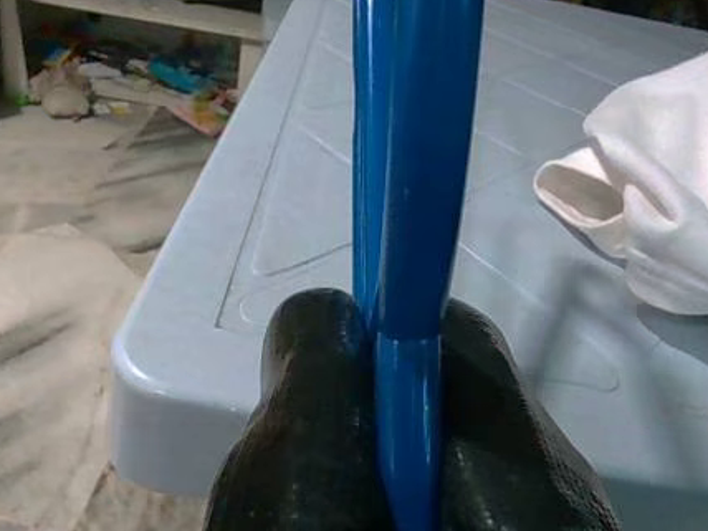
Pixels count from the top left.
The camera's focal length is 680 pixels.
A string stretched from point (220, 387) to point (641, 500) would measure 130 millimeters.
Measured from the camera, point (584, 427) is 212 millimeters away.
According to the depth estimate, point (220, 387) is 195 millimeters from the camera.
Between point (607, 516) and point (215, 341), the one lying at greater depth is point (215, 341).
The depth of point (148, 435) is 199 millimeters.
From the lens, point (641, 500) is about 200 millimeters away.
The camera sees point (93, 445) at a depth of 1057 millimeters.
